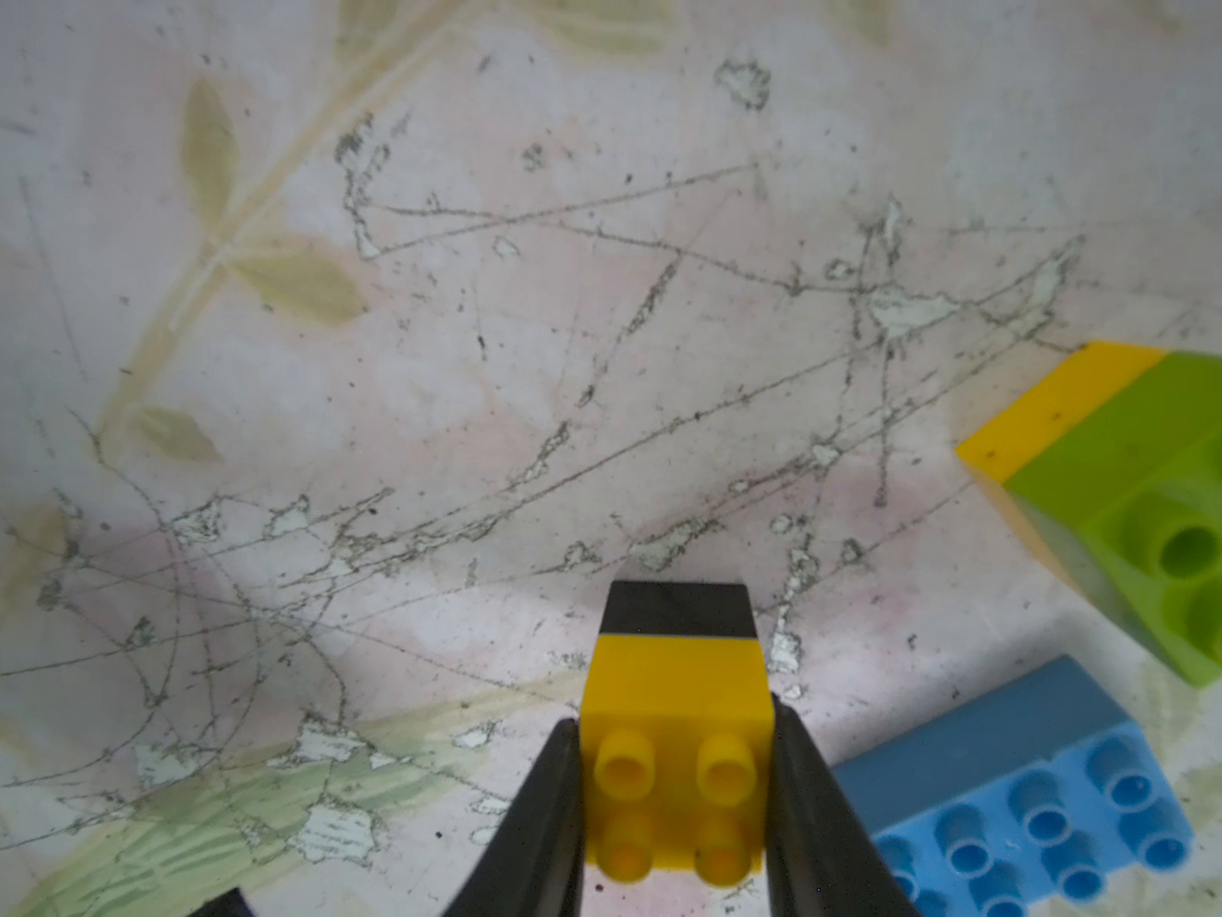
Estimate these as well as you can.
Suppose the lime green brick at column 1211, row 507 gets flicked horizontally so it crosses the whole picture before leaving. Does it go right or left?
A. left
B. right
A
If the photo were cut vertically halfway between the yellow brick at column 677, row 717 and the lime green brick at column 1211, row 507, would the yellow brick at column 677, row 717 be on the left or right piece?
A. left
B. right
A
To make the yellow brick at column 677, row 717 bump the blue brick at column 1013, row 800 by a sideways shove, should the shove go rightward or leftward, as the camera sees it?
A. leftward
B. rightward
B
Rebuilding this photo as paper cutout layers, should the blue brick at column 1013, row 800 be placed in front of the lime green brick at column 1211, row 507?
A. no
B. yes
A
